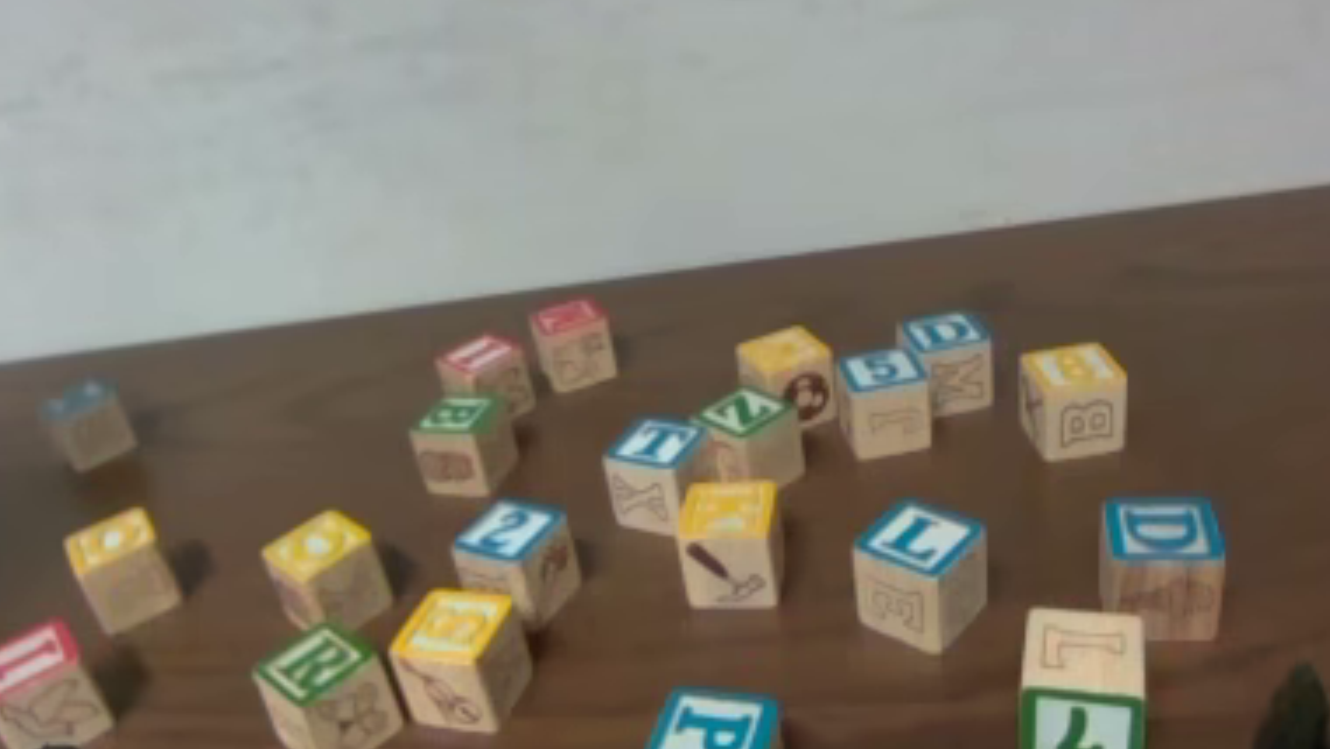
[request] Work out how far the green block at x=1079, y=726 is from the camera's viewpoint. [centimetres] Number only.
[reply] 28.9
[request] What is the distance between the camera and the yellow-topped cube at x=729, y=516? [centimetres] Number only.
[reply] 36.7
[request] Estimate depth: the green-faced cube at x=323, y=684. [centimetres] Number only.
[reply] 32.9
[request] How wide does the hand have to open to take the yellow-topped cube at x=729, y=516? [centimetres] Number only.
[reply] 3.2
